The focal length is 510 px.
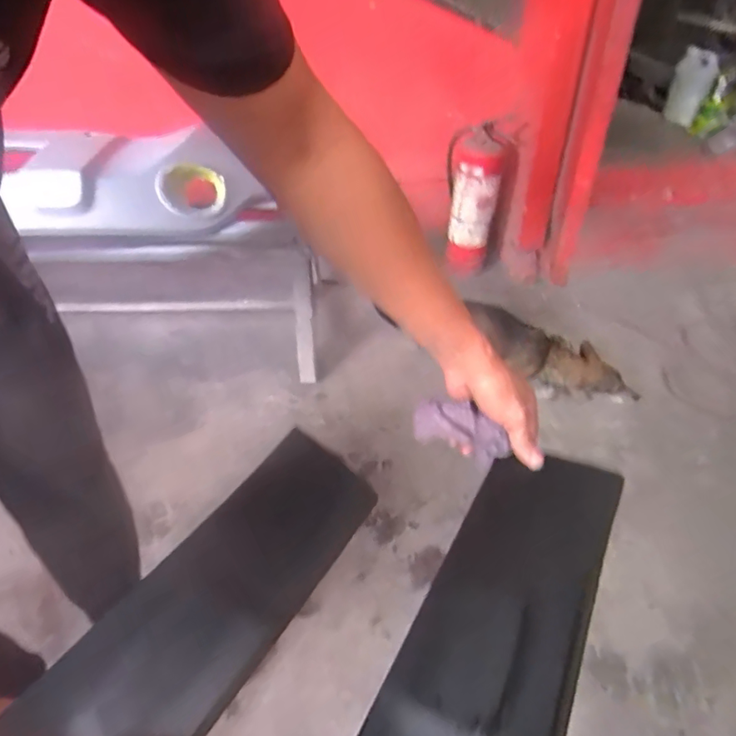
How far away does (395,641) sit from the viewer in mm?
883

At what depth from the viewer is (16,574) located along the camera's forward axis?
3.353 feet

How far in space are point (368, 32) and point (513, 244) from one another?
80.1 centimetres

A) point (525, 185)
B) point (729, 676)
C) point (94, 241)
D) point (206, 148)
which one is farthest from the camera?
point (525, 185)

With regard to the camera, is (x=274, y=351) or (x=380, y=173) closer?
(x=380, y=173)

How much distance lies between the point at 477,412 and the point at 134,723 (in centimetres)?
39.4

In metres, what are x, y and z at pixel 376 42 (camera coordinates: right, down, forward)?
(0.027, -1.023, 1.612)

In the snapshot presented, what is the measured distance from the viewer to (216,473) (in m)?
1.149

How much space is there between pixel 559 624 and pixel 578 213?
955 millimetres

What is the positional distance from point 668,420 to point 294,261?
98.7cm

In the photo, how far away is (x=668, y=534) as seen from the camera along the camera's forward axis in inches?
51.07

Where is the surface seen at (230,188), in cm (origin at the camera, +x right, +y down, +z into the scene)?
(-32.7, -42.6, 121.9)

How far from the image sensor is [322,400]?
4.511 feet

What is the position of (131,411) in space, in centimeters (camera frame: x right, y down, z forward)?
(-58.4, 10.8, 127.2)

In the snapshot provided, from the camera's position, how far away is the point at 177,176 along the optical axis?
50.29 inches

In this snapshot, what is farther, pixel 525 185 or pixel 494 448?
pixel 525 185

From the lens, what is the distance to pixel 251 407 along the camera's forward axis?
1298mm

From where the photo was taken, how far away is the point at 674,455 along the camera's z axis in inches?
49.56

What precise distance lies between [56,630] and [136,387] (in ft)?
1.988

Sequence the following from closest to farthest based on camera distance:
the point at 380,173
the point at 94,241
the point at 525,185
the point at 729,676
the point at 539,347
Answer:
the point at 380,173, the point at 729,676, the point at 94,241, the point at 539,347, the point at 525,185

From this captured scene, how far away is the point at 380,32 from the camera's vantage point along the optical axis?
5.220 ft

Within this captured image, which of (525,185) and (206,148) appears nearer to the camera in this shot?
(206,148)

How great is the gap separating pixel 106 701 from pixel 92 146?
3.563 feet
